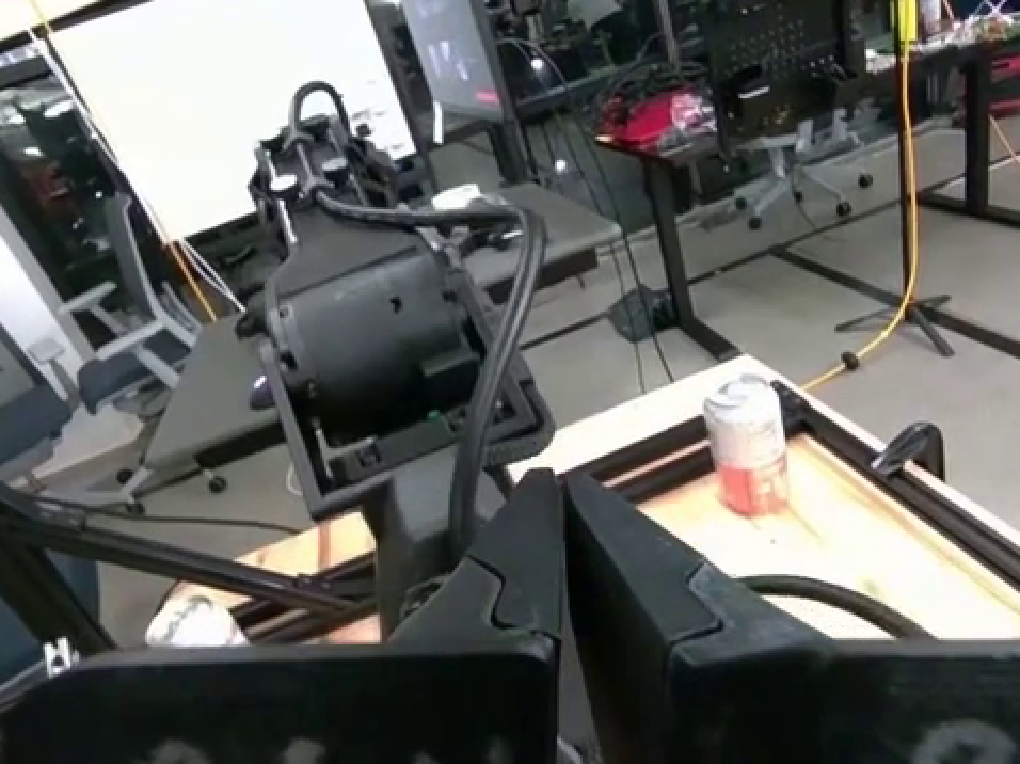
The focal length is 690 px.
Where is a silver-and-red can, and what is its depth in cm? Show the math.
Location: (745, 430)
Edges: (737, 377), (759, 515)
Span in the image = √((759 - 737)² + (515 - 377)²) = 140 px
Physical span ≈ 13.0 cm
Distance = focal length · physical span / span in the image = 690 · 13.0 / 140 = 64.1 cm
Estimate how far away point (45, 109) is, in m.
3.081
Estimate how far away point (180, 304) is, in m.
2.865
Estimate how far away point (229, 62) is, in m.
2.845
